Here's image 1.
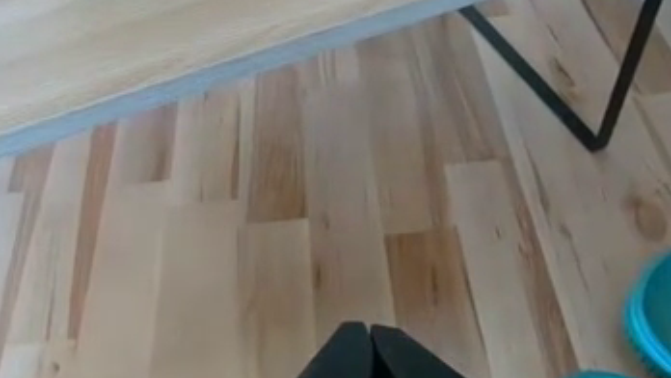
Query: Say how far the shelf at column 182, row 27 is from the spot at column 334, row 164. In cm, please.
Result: 17.0
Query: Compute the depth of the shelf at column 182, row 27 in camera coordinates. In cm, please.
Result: 26.6
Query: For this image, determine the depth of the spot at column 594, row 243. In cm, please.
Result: 35.8
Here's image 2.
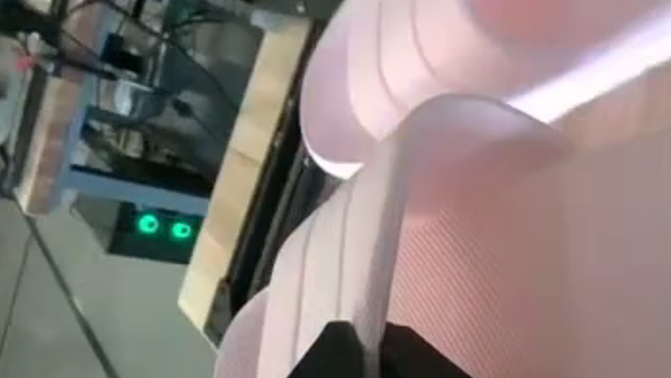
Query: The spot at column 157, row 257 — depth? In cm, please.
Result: 198.2
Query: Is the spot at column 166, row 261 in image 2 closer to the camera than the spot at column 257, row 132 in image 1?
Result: No.
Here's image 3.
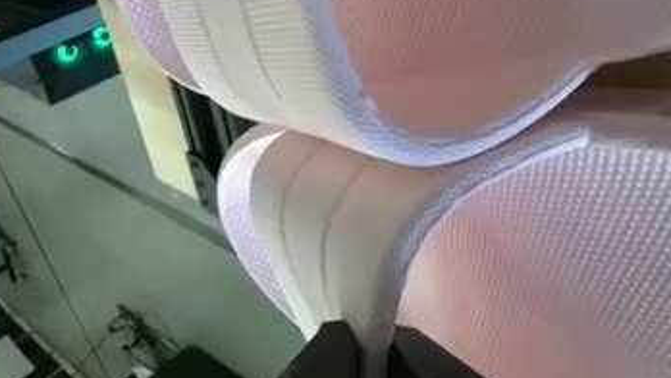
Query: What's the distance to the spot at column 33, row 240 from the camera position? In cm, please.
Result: 466.5
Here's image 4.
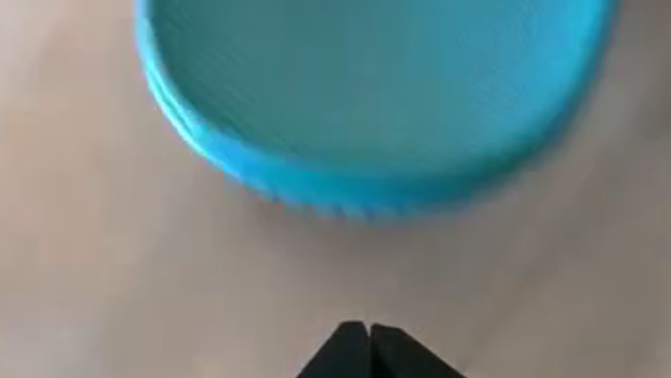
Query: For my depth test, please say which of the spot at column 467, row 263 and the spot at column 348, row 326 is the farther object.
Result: spot at column 467, row 263
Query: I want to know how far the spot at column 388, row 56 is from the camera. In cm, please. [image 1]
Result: 48.1
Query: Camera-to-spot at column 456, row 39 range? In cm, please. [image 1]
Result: 48.7
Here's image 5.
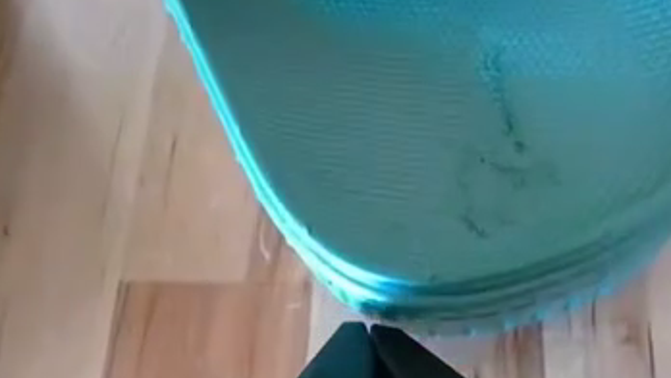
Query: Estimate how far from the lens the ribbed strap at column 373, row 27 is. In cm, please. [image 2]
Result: 21.1
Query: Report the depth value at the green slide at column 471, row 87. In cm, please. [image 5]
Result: 12.9
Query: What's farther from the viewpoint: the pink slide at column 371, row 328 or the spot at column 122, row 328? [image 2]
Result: spot at column 122, row 328
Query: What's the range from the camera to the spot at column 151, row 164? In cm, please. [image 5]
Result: 14.7
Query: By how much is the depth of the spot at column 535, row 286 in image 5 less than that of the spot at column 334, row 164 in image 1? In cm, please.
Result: 31.0
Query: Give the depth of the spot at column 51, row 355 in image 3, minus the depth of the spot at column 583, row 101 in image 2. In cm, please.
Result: 485.5
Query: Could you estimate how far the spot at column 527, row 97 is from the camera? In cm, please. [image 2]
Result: 19.1
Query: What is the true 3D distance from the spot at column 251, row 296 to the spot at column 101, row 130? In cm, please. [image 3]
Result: 106.0
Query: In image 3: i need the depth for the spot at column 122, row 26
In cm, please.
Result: 54.1
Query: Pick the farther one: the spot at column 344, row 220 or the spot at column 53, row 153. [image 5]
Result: spot at column 53, row 153
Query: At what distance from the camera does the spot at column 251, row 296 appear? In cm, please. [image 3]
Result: 275.1
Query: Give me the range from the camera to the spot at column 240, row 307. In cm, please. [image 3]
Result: 288.4
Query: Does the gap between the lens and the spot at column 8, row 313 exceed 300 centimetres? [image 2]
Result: Yes.
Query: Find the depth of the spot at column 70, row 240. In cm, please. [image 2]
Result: 375.2
